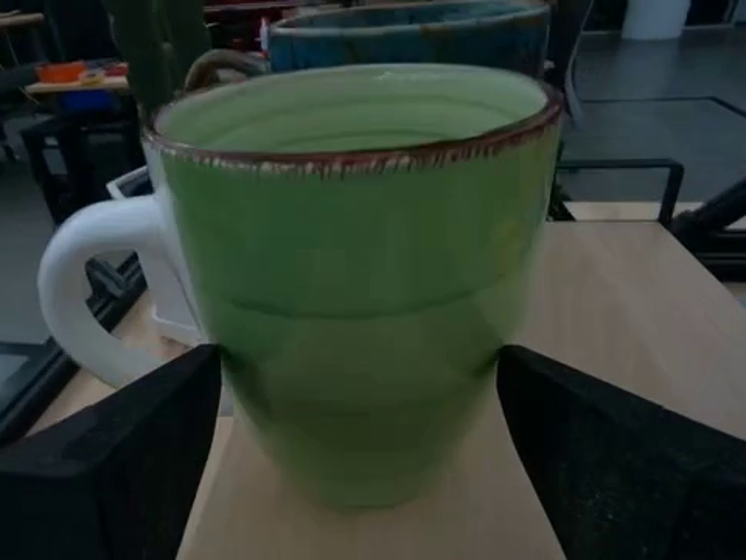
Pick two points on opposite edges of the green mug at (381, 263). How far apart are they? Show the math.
Physical span ≈ 8.4 cm
Edges: (152, 135), (510, 335)
Span in the image = √((510 − 152)² + (335 − 135)²) = 410 px
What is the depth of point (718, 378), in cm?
17.0
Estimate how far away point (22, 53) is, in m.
3.532
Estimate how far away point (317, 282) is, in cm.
8.7
